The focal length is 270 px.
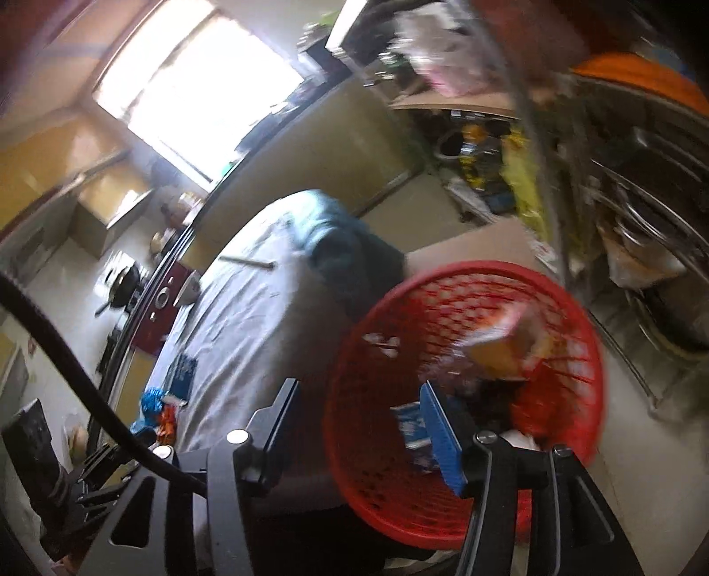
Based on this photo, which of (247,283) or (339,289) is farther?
(247,283)

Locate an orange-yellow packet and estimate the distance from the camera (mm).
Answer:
[510,346], 192 mm

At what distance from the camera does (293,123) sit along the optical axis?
1.168 m

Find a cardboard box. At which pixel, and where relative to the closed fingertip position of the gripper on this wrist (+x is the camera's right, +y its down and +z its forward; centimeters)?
(479, 248), offset (18.7, -13.6, 25.8)

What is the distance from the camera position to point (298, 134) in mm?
1215

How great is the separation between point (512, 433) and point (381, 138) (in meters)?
1.526

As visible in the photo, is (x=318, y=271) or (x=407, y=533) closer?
(x=407, y=533)

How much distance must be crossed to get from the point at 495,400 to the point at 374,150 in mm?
1483

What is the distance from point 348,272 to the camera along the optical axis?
31.7cm

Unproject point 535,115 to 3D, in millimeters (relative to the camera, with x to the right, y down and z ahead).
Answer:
(235, -262, 232)

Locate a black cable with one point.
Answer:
[58, 346]

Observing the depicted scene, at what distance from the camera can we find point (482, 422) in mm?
237

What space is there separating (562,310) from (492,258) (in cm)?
21.8

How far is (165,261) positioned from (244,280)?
1.006 m

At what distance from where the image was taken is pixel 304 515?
0.782 ft

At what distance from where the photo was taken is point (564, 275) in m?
0.453

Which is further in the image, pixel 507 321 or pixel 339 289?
pixel 339 289

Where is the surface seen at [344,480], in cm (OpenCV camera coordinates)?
(-1.2, 14.1, 19.8)

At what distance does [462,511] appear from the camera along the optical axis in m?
0.169

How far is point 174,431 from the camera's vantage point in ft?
1.169

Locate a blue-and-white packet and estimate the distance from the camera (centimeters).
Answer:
(412, 426), 25.0 centimeters

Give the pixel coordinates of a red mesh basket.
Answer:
(355,479)
